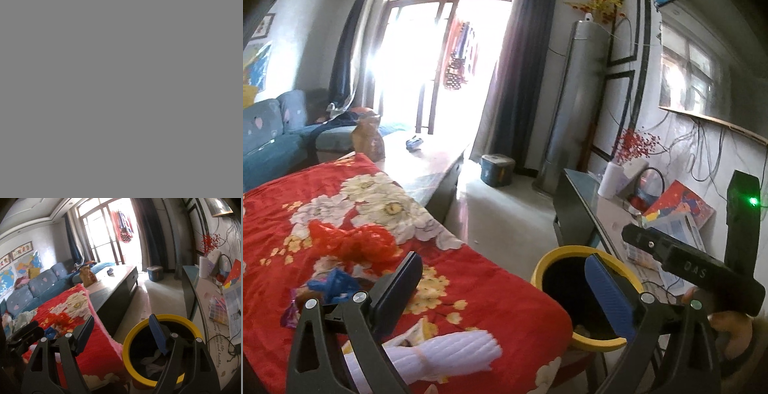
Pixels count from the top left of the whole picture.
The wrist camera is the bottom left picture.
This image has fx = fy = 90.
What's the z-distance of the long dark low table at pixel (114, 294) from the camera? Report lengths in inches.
34.0 inches.
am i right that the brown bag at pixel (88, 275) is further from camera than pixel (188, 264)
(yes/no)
No.
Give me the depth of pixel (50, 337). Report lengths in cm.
25.0 centimetres.
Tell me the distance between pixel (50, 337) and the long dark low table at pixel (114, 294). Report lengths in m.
0.670 metres.
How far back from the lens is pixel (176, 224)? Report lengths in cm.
98.7 centimetres.
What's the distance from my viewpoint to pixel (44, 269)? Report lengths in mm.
2203 millimetres.
